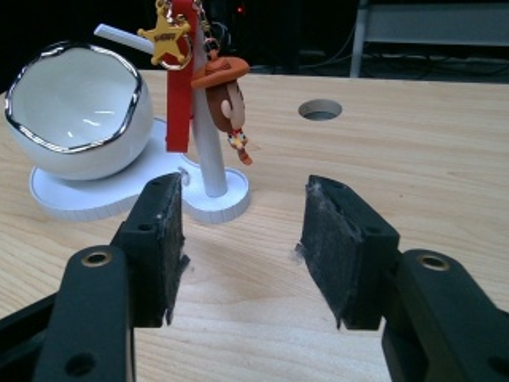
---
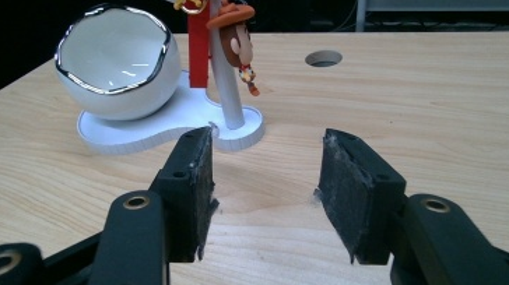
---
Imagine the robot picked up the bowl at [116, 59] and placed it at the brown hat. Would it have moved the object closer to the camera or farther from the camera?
closer
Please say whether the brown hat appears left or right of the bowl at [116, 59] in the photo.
right
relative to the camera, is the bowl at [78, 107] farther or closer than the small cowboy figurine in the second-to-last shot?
farther
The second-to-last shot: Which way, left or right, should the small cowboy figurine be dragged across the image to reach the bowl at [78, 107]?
left
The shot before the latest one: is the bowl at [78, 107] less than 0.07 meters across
no
